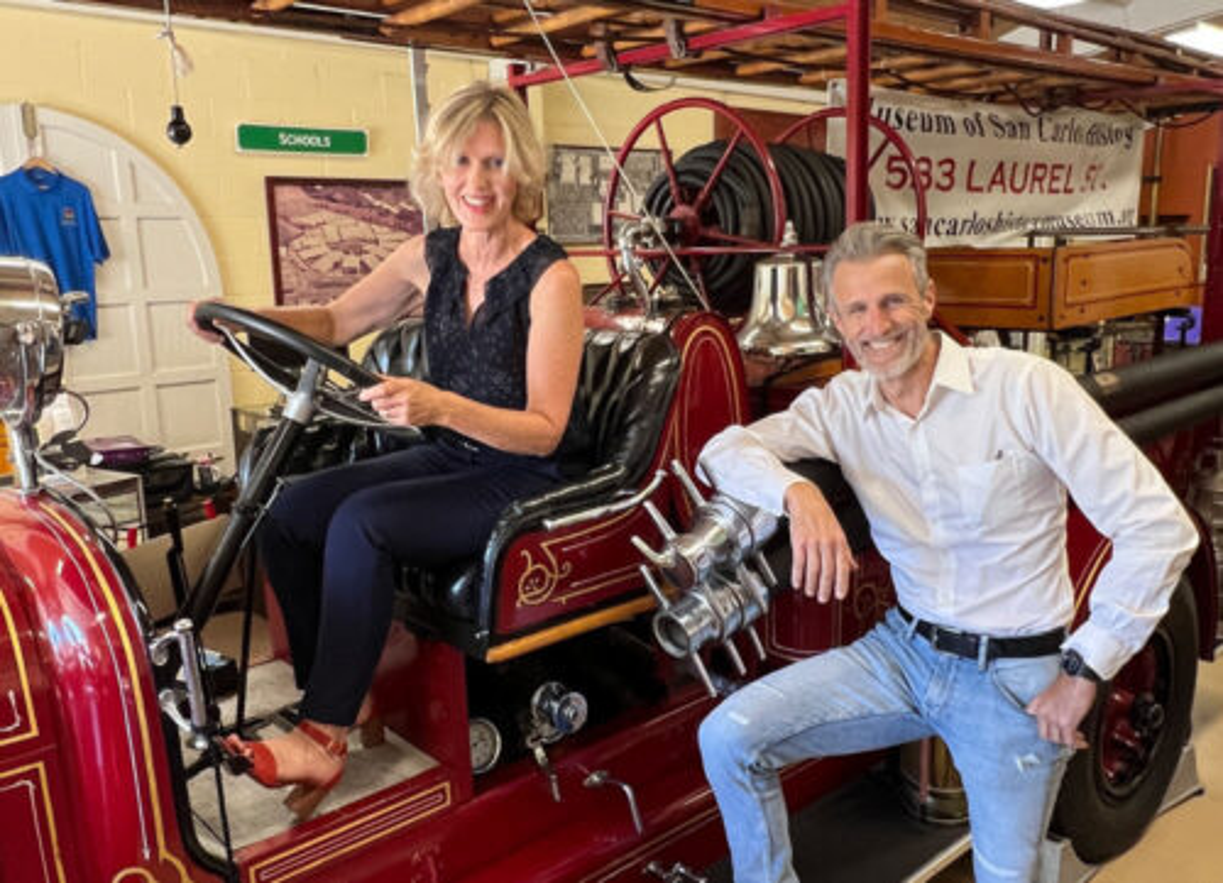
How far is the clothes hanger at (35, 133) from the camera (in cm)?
568.4
